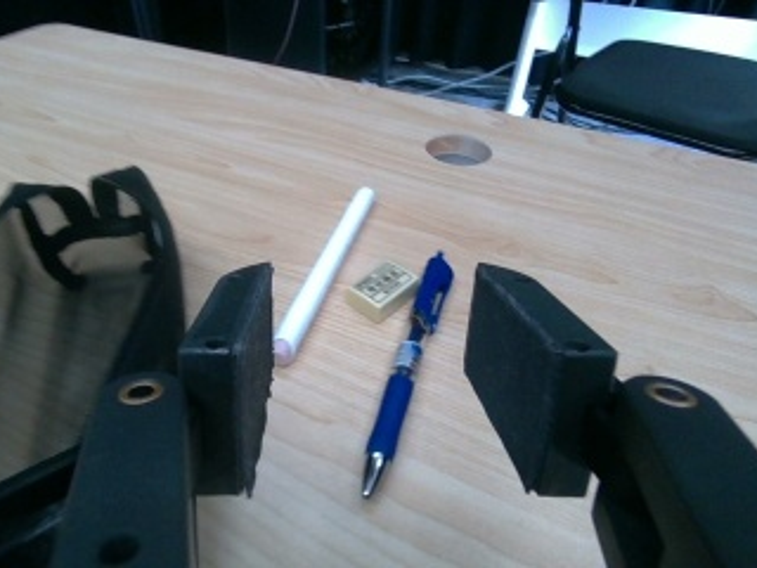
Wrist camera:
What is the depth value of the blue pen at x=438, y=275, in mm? Estimated at 271 mm.
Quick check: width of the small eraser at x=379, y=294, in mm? Just about 23 mm.
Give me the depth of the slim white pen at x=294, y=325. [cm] Roughly 24.3 cm from the viewpoint.
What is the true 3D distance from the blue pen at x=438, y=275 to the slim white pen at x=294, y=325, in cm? About 8.3 cm, straight-line.
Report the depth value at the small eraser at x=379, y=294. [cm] 25.7 cm or so.
